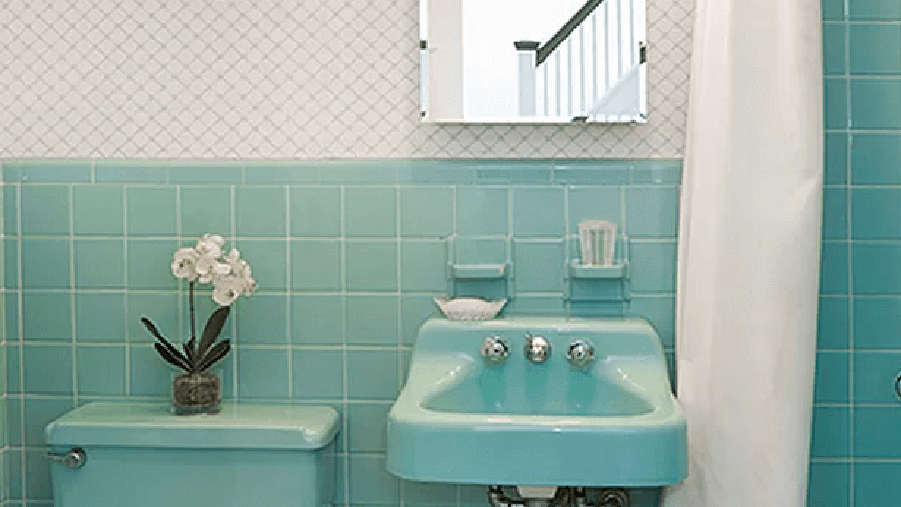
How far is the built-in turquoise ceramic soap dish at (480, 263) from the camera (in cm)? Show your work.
Edge pixels: (447, 267), (512, 267)
True span ≈ 12.8 cm
Apparent span = 512 - 447 = 65 px
Focal length ≈ 1180 px
Depth = focal length · true span / apparent span = 1180 · 12.8 / 65 = 232.4 cm
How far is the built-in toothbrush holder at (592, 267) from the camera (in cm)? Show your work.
Edge pixels: (596, 219), (596, 315)
True span ≈ 18.7 cm
Apparent span = 315 - 219 = 96 px
Depth = focal length · true span / apparent span = 1180 · 18.7 / 96 = 229.9 cm
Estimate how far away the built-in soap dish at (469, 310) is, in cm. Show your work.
Edge pixels: (434, 304), (507, 304)
True span ≈ 13.8 cm
Apparent span = 507 - 434 = 73 px
Depth = focal length · true span / apparent span = 1180 · 13.8 / 73 = 223.1 cm
